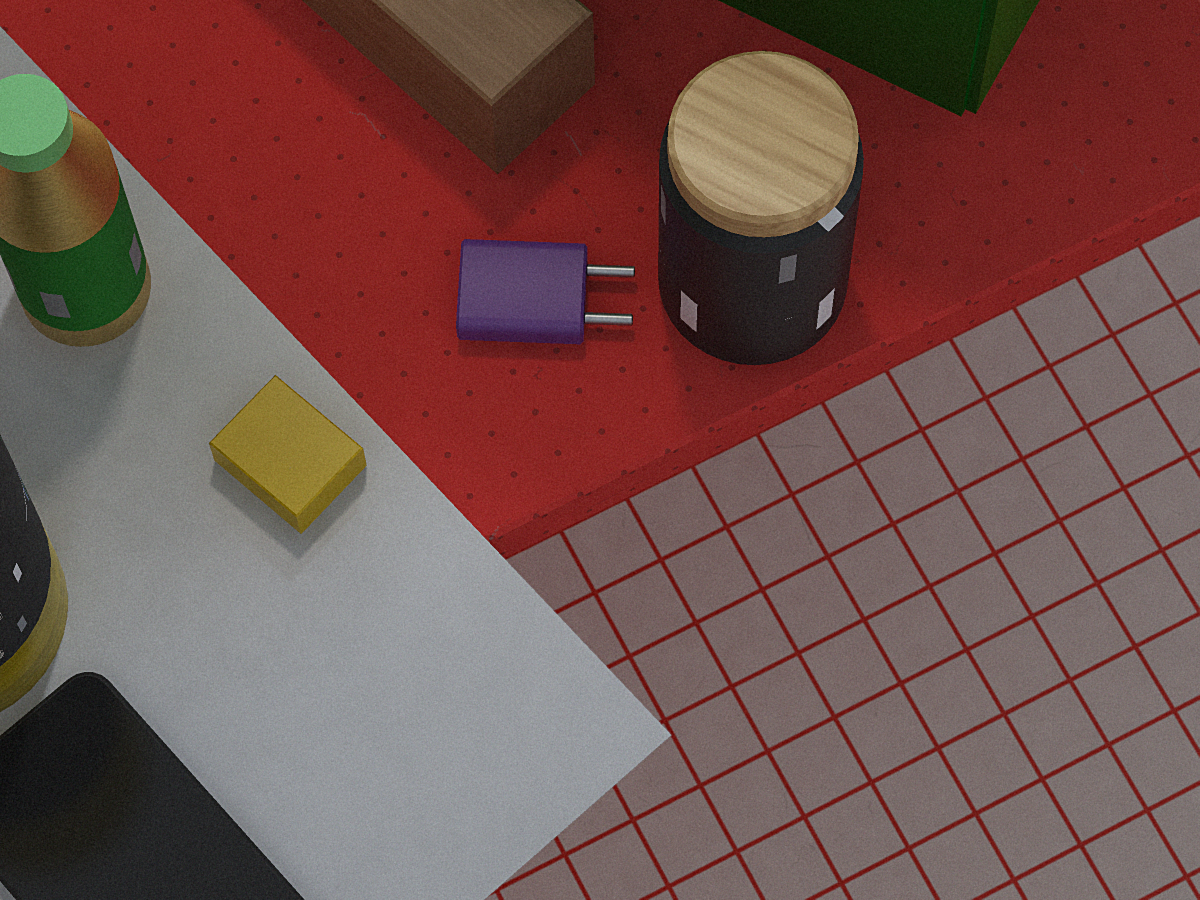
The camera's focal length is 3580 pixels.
hey which is further back, the point at (1047, 659) or the charger @ (529, 292)
Answer in JSON. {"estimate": "point at (1047, 659)"}
What's the z-distance of the bottle @ (66, 219) from the camera (metres)? Answer in JSON. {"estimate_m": 1.21}
How much distance separates the camera from the block @ (288, 454) (metres)? Answer in JSON. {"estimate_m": 1.27}
I'm trying to figure out how much farther back the point at (1048, 890) is than the point at (253, 432). Any idea (metres)? Answer in JSON. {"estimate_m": 0.66}
How far does the jar @ (758, 207) lie from the point of view of this shot (metres)? Answer in JSON. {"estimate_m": 1.19}
I need to know if the point at (53, 157) is closer than 2 meters to the camera. Answer in JSON. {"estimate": true}
Calculate the distance from the charger @ (529, 292) to the jar @ (758, 207). [metres] Answer in JSON. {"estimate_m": 0.14}
What's the z-distance of the point at (26, 270) from the camera (metres)? Answer in JSON. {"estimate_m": 1.25}
